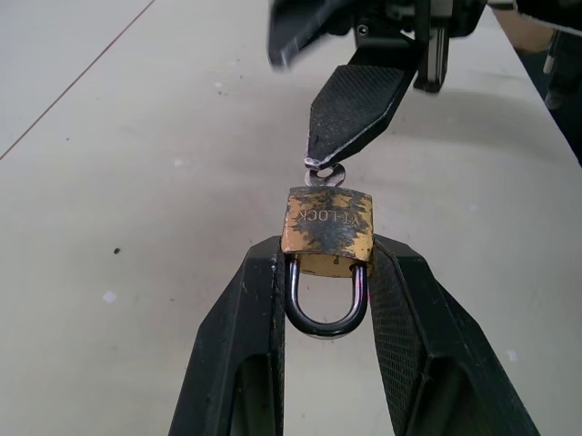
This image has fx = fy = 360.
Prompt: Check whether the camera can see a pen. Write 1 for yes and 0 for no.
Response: 0

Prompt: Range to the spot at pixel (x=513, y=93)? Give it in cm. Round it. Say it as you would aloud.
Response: thirty-two centimetres

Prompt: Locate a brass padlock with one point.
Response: (x=327, y=232)

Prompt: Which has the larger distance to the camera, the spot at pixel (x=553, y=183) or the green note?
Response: green note not visible

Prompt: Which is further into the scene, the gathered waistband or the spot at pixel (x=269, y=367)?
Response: not in frame

